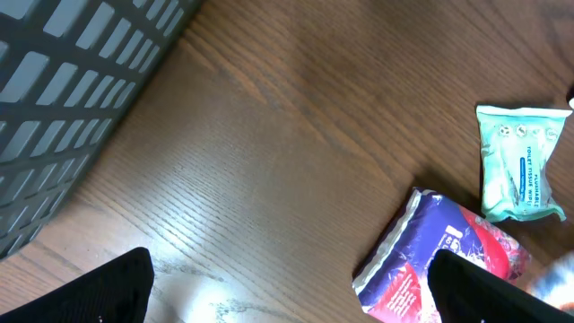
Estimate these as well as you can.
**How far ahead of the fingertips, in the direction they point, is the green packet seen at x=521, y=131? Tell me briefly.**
Something like 21.5 cm.

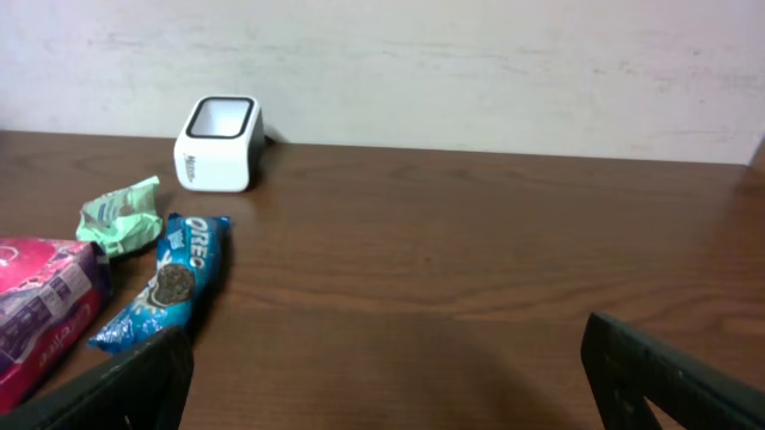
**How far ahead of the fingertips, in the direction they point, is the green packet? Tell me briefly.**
Something like 24.6 cm.

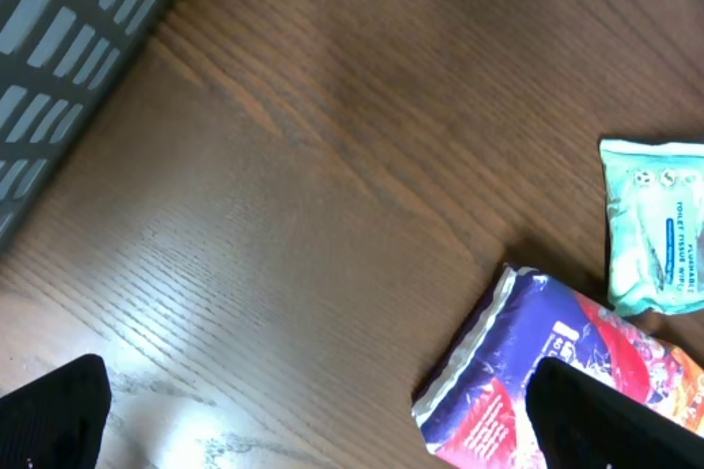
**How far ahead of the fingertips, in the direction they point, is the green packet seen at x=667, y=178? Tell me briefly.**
Something like 20.6 cm.

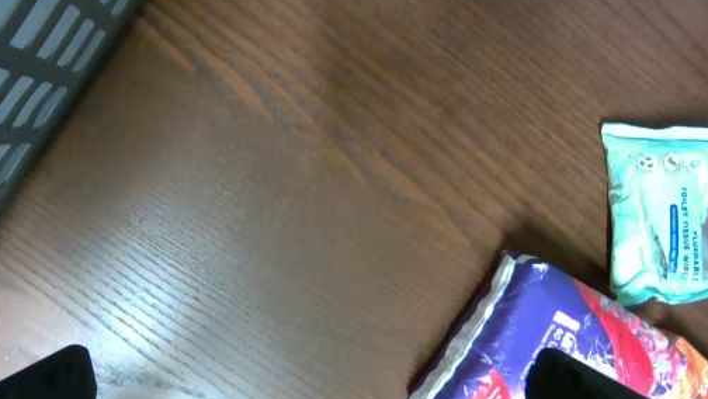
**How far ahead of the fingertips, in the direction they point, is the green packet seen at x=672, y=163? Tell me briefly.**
Something like 20.6 cm.

